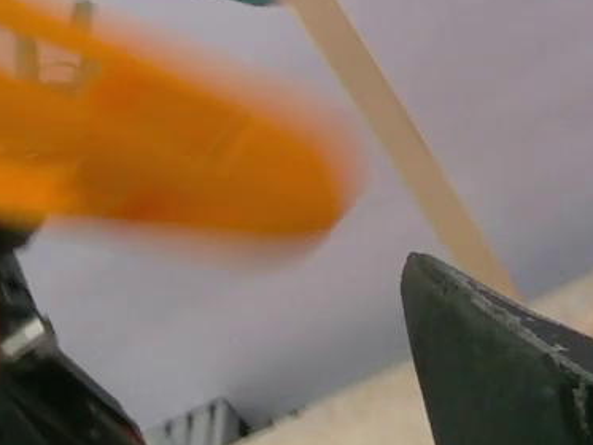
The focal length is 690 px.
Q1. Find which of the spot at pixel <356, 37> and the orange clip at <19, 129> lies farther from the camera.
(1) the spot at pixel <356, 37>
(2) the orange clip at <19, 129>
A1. 1

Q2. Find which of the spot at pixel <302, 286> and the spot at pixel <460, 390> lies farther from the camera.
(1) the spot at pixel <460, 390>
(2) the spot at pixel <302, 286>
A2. 2

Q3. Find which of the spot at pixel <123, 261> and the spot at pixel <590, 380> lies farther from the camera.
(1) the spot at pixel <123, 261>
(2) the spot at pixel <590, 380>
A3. 1

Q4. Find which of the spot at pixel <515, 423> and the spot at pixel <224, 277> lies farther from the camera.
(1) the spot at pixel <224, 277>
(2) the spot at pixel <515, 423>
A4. 1

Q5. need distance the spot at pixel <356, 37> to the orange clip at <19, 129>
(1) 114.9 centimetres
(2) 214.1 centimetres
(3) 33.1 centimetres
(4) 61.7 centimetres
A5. 3

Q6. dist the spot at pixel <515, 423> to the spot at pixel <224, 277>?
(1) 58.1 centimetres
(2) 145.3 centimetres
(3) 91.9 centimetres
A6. 1

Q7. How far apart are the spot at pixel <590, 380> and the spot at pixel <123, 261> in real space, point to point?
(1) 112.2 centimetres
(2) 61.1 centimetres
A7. 2

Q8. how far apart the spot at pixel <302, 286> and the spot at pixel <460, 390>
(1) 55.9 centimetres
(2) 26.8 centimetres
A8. 1

